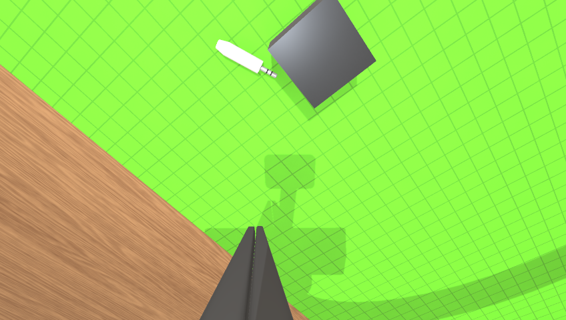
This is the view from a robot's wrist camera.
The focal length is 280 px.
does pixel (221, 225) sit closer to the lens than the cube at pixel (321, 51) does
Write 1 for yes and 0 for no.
0
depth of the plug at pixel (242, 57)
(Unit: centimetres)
It's roughly 20.3 cm from the lens.
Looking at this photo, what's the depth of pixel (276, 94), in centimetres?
Depth: 22.6 cm.
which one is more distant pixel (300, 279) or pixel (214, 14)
Pixel (300, 279), I'd say.
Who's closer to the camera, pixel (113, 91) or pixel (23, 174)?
The closer one is pixel (113, 91).
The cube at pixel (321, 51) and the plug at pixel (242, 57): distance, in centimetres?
The distance is about 6.4 cm.
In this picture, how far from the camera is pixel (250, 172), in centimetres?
Somewhere near 26.1 cm.
